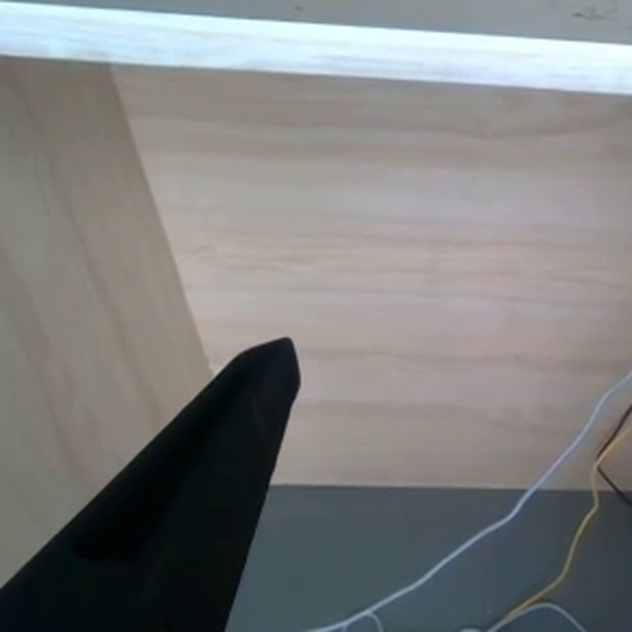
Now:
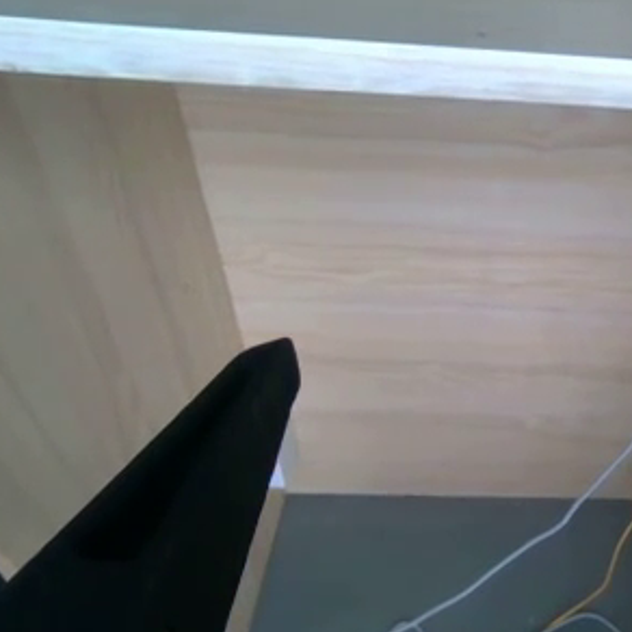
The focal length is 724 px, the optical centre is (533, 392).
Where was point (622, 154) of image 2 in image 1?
[565, 143]
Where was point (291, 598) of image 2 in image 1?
[250, 587]
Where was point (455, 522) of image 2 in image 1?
[417, 513]
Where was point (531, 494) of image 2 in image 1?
[493, 485]
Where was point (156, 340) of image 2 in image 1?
[94, 327]
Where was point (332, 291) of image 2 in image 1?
[282, 280]
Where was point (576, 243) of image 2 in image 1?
[525, 232]
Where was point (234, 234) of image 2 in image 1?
[181, 223]
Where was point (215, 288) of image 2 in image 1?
[162, 277]
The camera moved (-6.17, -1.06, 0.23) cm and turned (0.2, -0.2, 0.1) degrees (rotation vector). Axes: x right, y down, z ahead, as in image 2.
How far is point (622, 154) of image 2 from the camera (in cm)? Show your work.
Match in image 1: (565, 143)
Lens distortion: small
Corrected for the turn = (565, 143) rotated by (-0.2, 0.2, -0.1) degrees = (567, 146)
Disparity in x = 567 - 622 = -55 px
Pixels from centre = 567 - 533 = 34 px
Depth = (focal length * move right - pixels from centre * move ahead) / disparity = (724 * (-6.17) - 34 * 0.23) / (-55) = (-4467.08 - 7.82) / (-55) = -4474.9 / (-55) = 81.4 cm
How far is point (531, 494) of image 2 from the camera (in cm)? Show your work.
Match in image 1: (493, 485)
Lens distortion: small
Corrected for the turn = (493, 485) rotated by (-0.2, 0.2, -0.1) degrees = (496, 488)
Disparity in x = 496 - 531 = -35 px
Pixels from centre = 496 - 533 = -37 px
Depth = (focal length * move right - pixels from centre * move ahead) / disparity = (724 * (-6.17) - (-37) * 0.23) / (-35) = (-4467.08 - (-8.51)) / (-35) = -4458.57 / (-35) = 127.4 cm
